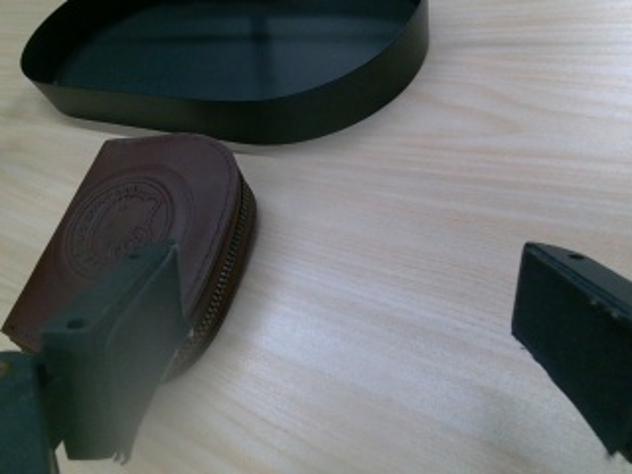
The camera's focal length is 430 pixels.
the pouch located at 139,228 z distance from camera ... 17.3 cm
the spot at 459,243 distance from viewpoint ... 16.9 cm
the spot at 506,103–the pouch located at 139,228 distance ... 17.5 cm
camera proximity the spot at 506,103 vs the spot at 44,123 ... the spot at 506,103
